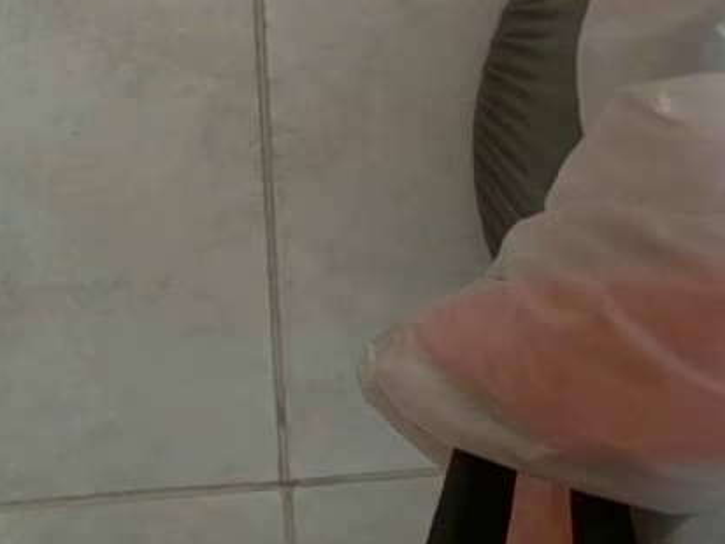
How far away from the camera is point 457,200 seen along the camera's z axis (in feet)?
1.16

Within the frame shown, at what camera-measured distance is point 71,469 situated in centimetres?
36.1

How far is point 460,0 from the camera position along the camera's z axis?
0.34 m

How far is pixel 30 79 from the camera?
1.124 ft

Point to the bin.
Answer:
(534, 60)

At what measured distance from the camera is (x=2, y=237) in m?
0.35

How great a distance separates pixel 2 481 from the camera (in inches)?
14.20

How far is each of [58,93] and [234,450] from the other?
116 mm

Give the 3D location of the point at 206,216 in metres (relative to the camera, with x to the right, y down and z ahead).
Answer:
(-0.045, -0.016, 0.349)

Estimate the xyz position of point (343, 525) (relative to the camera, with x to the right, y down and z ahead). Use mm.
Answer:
(-5, 81, 369)

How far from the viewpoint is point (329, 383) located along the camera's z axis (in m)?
0.36

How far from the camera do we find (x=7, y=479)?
1.182 feet

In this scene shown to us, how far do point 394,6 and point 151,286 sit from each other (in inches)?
4.32

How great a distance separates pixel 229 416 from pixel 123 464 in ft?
0.11

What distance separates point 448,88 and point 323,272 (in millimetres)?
67
